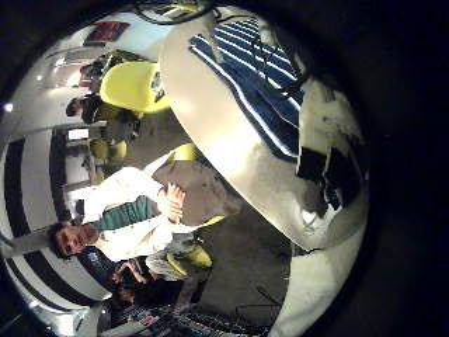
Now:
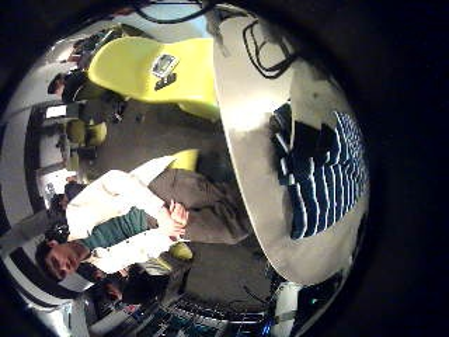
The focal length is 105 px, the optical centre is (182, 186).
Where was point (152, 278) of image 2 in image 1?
[166, 284]
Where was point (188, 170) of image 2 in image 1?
[187, 160]
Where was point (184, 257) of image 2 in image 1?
[203, 265]
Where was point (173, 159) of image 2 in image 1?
[172, 152]
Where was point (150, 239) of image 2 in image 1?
[154, 225]
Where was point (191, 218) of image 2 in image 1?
[187, 199]
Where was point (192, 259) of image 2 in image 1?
[212, 267]
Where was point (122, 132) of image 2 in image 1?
[139, 146]
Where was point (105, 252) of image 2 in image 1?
[112, 234]
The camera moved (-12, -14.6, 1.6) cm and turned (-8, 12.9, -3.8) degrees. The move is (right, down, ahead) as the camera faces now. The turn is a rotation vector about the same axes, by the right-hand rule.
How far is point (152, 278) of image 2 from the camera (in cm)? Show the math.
Same point in image 1: (166, 284)
Lens distortion: too large to triangulate
Estimated depth ≈ 86.7 cm
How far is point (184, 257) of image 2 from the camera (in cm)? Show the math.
Same point in image 1: (203, 265)
Lens distortion: too large to triangulate
Estimated depth ≈ 133.5 cm
